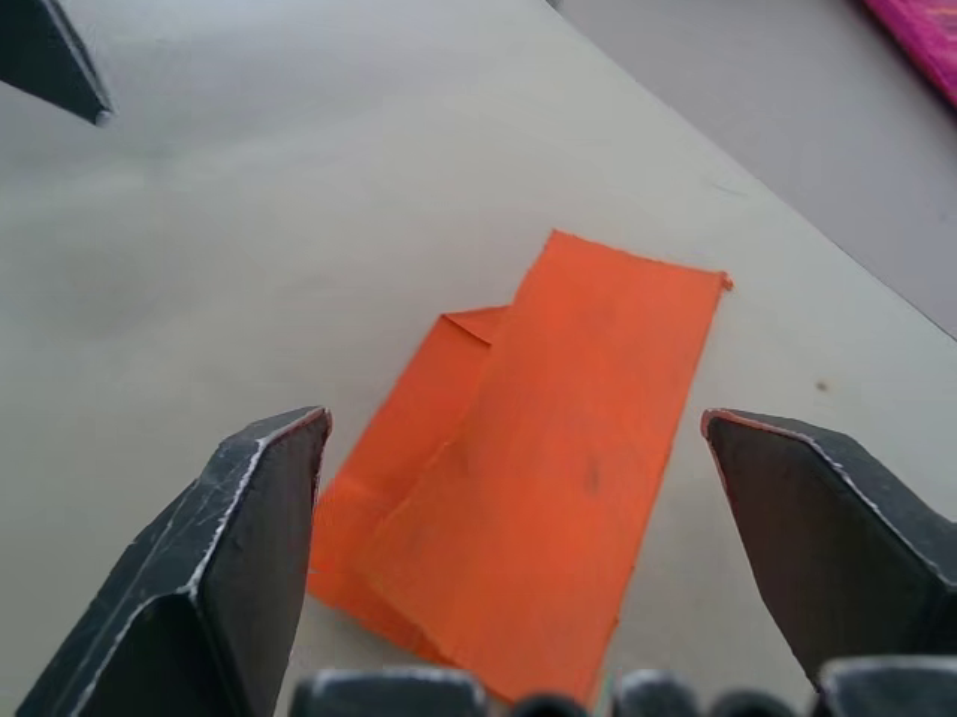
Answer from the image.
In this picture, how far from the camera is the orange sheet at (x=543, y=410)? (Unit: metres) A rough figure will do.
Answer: It's roughly 0.13m from the lens.
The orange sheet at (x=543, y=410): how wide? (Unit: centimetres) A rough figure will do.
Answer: Around 7cm, I'd say.
